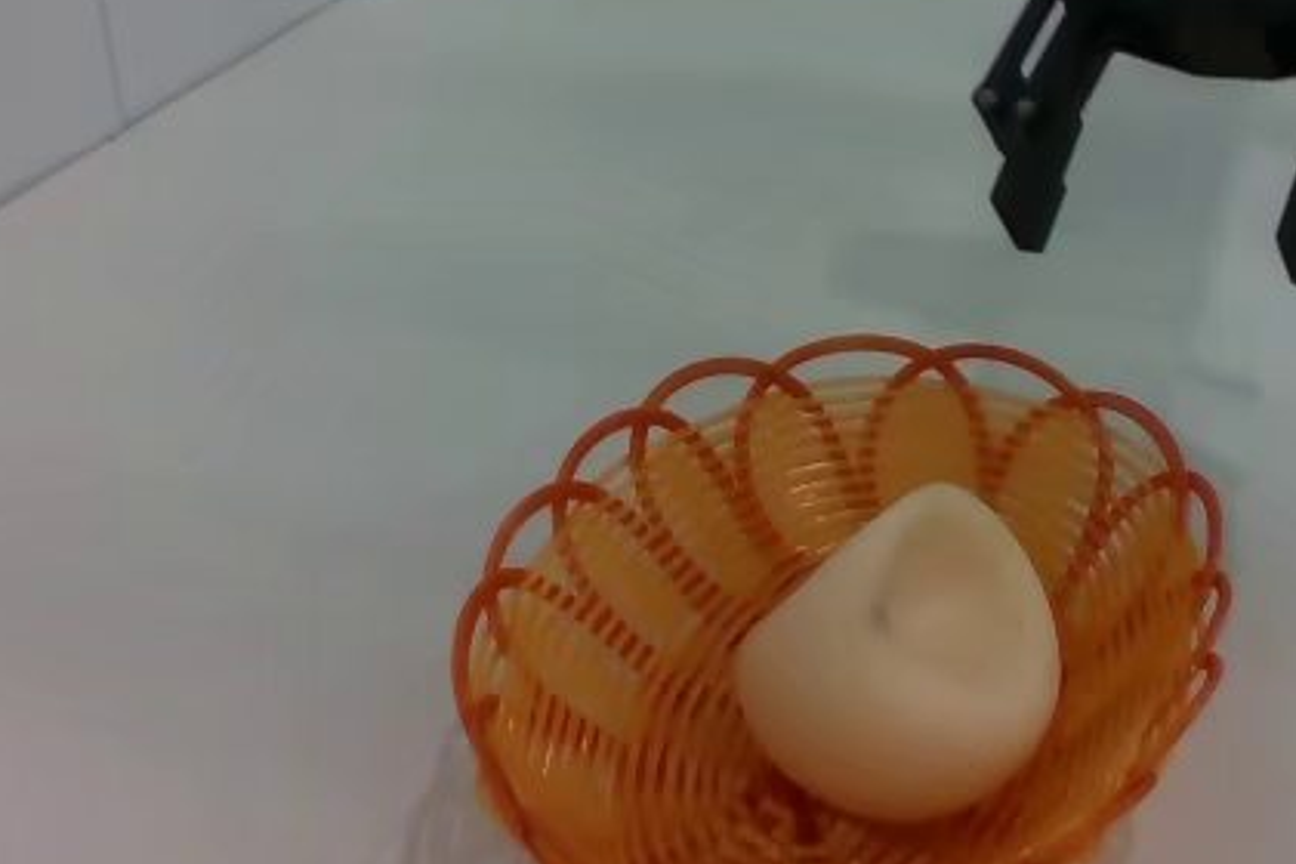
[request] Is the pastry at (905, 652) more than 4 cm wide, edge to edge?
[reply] Yes.
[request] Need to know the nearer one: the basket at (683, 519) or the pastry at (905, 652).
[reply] The pastry.
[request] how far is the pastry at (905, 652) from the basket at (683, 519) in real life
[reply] About 0.075 m, straight-line.
